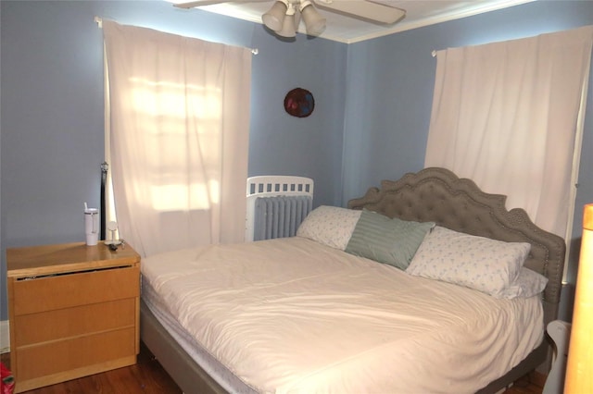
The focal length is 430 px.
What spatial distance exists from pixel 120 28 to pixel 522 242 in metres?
2.80

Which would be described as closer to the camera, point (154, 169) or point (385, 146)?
point (154, 169)

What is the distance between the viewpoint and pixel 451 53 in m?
3.05

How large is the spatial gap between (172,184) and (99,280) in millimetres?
921

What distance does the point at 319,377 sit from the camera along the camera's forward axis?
4.77ft

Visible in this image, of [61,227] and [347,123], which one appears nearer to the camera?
[61,227]

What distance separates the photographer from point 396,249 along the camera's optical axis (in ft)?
9.09

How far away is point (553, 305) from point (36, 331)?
2.85m

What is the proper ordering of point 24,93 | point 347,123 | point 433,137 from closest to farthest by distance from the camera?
point 24,93 < point 433,137 < point 347,123

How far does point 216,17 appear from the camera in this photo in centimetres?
318

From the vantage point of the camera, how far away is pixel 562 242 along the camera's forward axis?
97.7 inches

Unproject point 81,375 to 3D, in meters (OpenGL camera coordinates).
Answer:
(-1.19, -0.98, -2.37)

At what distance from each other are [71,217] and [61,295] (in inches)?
27.0

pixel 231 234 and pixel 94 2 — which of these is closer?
pixel 94 2

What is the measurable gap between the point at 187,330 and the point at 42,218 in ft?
4.49

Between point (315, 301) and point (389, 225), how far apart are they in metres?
1.05

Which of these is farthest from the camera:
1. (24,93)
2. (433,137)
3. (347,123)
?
(347,123)

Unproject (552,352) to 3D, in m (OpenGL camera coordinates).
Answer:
(1.51, -0.92, -2.53)

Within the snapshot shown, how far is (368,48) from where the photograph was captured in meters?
3.77

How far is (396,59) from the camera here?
3.53 metres

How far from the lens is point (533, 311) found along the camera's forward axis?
236 cm

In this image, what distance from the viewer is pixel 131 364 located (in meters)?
2.52

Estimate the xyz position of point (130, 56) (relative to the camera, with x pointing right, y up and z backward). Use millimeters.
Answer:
(-1081, 913, -2795)
